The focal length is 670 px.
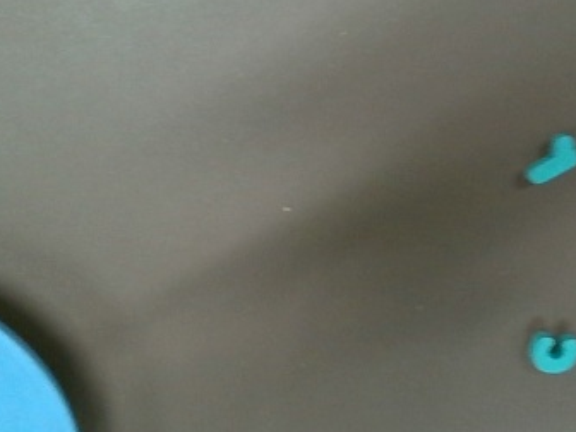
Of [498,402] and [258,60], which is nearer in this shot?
[258,60]

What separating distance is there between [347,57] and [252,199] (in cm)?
7.9

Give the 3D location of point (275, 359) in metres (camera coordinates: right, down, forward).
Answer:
(-0.006, 0.073, 0.344)

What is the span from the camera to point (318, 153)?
31.1 centimetres

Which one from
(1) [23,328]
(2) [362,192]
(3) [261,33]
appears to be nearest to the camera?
(3) [261,33]

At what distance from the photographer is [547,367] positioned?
0.339 metres

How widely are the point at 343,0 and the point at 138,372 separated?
20.8cm

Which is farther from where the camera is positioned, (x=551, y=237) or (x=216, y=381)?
(x=216, y=381)

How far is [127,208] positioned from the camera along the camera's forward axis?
12.63 inches

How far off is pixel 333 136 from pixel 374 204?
3.9 centimetres

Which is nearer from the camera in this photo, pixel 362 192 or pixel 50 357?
pixel 362 192

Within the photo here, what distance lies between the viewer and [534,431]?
35.7 cm

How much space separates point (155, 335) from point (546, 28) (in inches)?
9.38

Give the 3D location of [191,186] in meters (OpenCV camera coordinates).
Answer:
(-0.044, -0.014, 0.317)

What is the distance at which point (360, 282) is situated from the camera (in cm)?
33.1

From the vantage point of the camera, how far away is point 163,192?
318mm

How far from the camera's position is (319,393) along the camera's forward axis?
0.351m

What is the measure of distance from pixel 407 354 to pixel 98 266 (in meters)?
0.159

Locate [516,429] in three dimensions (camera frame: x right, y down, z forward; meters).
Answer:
(0.128, 0.120, 0.357)

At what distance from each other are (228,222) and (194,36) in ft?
0.281

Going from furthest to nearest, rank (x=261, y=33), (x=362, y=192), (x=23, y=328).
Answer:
1. (x=23, y=328)
2. (x=362, y=192)
3. (x=261, y=33)

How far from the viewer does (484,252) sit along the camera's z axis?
1.066ft

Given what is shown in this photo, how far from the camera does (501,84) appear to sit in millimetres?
299
